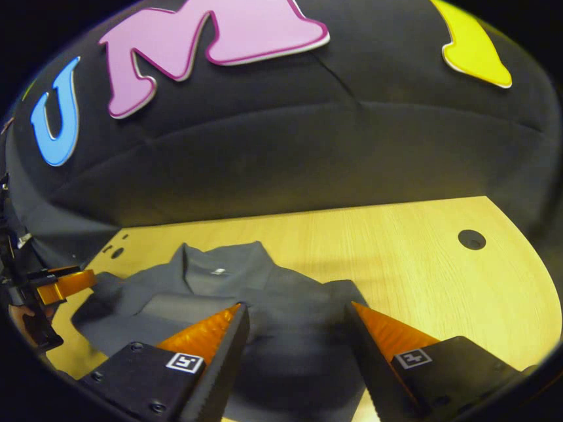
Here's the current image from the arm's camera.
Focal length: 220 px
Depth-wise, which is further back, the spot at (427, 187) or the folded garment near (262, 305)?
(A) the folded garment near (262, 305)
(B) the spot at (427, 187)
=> (B)
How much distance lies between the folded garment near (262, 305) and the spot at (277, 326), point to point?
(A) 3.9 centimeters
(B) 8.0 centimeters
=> (A)
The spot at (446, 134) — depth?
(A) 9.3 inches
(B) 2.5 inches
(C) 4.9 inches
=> (A)
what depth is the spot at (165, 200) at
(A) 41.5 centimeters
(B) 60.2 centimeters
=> (A)
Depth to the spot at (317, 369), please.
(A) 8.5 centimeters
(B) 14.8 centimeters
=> (B)
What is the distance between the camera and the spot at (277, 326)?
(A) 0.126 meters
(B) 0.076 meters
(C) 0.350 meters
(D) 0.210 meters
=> (D)
